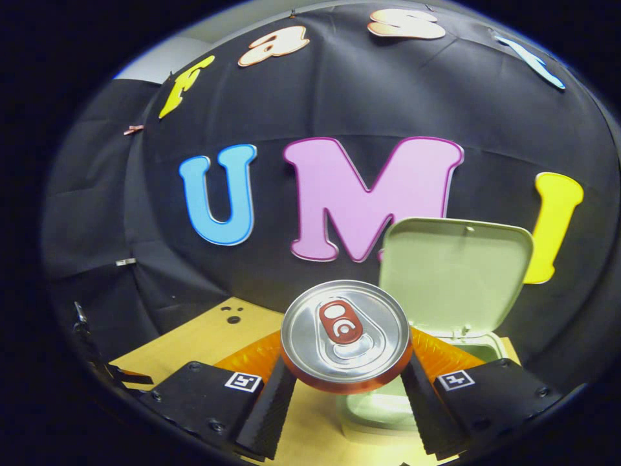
<question>Checking: how far is the pop can seen at 346,331 from my camera right now?</question>
<answer>7.4 cm</answer>
<question>Can you tell how far the open lid seen at 454,275 is from the camera?</question>
<answer>19.2 cm</answer>
<question>Need depth of the point at 402,168 from the camera.</question>
<answer>32.6 cm</answer>
<question>What's the 3D distance the pop can seen at 346,331 to the open lid seen at 454,275?</question>
<answer>19.1 cm</answer>
<question>Quick one: depth of the point at 335,129?</question>
<answer>35.5 cm</answer>
<question>How far is the point at 472,333 located from the point at 454,169?</question>
<answer>30.6 cm</answer>
<question>I'd like the distance from the camera to the point at 454,169.</question>
<answer>28.4 cm</answer>
<question>For this image, is the camera closer to the point at 211,239 or not, when compared with the point at 360,102? Yes or no?</question>
<answer>no</answer>
